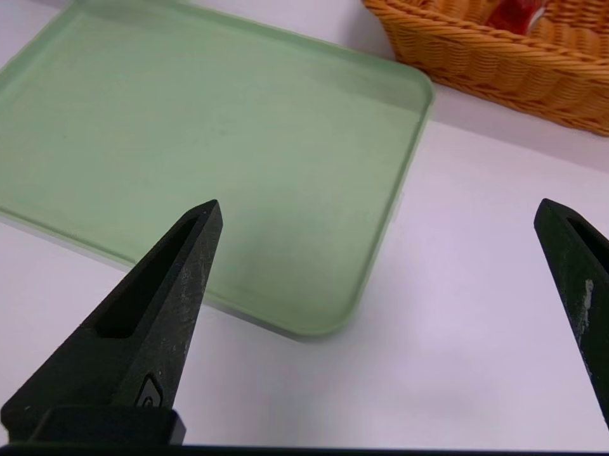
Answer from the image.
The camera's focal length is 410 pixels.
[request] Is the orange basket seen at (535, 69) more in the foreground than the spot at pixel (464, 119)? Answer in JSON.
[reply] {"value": true}
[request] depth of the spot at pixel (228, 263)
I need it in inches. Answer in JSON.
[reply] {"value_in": 12.3}
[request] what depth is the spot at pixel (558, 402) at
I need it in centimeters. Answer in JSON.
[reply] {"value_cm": 25.4}
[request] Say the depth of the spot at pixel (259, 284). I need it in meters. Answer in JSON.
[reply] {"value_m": 0.304}
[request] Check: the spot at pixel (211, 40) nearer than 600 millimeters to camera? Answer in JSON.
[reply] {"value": true}
